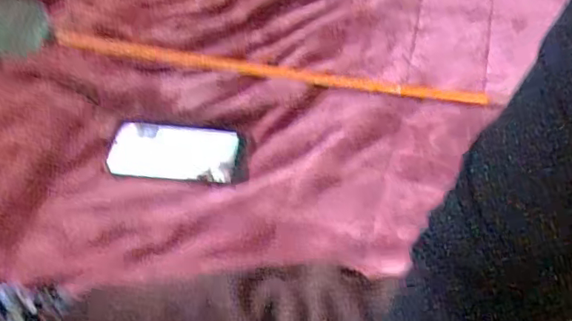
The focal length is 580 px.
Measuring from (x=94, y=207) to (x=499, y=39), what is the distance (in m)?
0.576

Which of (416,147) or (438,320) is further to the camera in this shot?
(416,147)

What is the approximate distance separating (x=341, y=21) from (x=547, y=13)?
31.7cm

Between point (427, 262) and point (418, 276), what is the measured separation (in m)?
0.015

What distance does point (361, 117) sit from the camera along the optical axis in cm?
70.7

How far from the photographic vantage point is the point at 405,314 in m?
0.411

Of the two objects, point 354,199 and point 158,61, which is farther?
point 158,61

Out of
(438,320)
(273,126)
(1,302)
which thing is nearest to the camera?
(438,320)

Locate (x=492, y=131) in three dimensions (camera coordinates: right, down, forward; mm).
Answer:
(121, -17, 339)

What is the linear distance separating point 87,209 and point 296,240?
237 mm

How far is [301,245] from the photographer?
2.013ft

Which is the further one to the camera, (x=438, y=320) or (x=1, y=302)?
(x=1, y=302)

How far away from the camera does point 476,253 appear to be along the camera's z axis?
380 millimetres

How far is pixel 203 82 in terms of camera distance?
0.758 meters

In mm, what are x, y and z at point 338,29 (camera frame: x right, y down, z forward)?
(75, -190, 835)

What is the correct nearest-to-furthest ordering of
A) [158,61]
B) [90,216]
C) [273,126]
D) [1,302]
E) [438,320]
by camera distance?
[438,320], [1,302], [90,216], [273,126], [158,61]

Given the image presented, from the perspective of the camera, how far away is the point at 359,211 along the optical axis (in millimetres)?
641

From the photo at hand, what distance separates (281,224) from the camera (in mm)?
625

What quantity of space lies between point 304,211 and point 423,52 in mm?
306

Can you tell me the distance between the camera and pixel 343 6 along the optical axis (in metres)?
0.837

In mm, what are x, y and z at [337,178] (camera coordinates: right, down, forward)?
(59, 21, 668)

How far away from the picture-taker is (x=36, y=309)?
490 mm

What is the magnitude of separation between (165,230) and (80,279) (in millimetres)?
99
